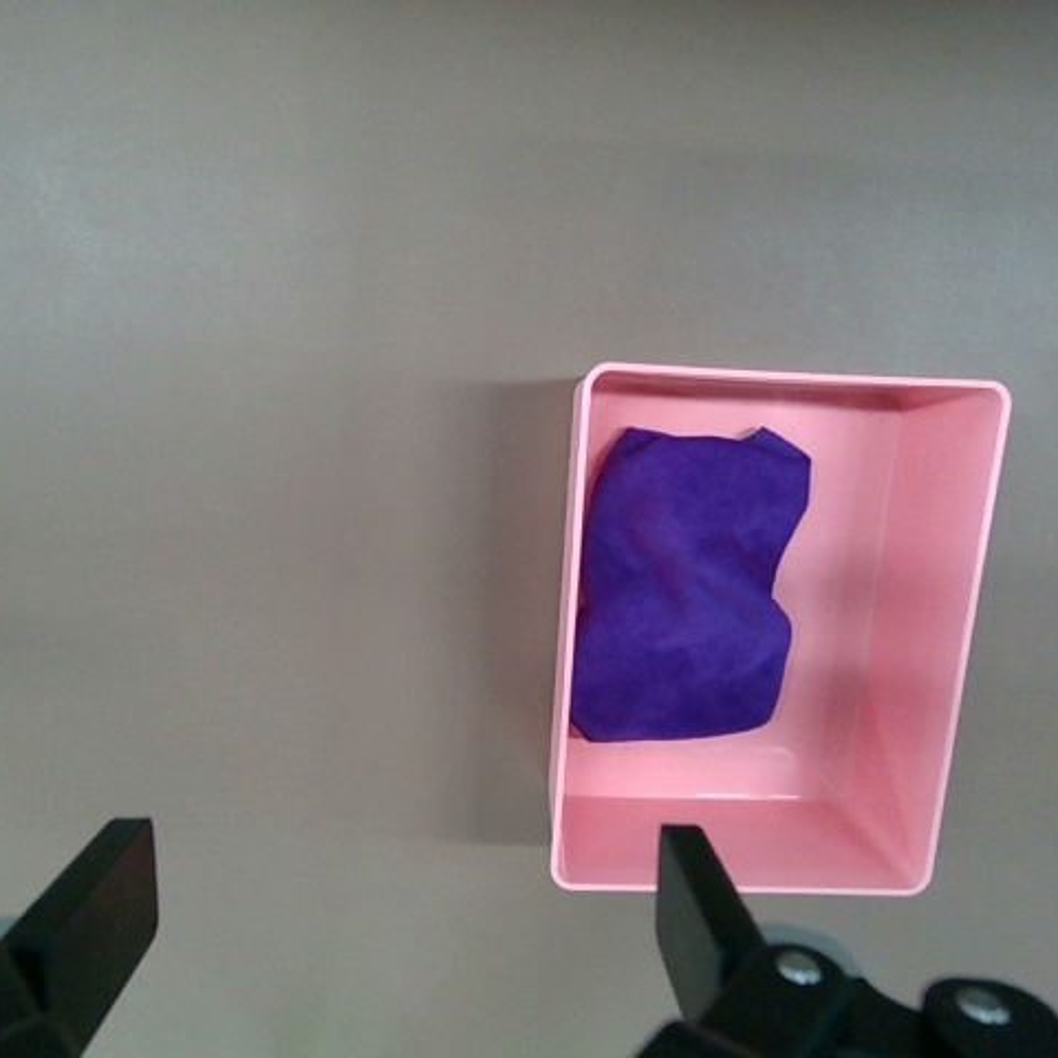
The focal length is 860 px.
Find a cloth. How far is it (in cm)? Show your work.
Location: (695, 516)
Endpoints: (678, 737), (702, 436)
Apparent size = sqrt((702 - 678)^2 + (737 - 436)^2) = 302 px
True size ≈ 21.0 cm
Depth = focal length * true size / apparent size = 860 * 21.0 / 302 = 59.8 cm
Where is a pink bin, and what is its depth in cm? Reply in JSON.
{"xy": [812, 803], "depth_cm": 62.7}
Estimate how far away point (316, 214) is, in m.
0.538
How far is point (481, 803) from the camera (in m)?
0.623
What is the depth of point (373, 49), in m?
0.519
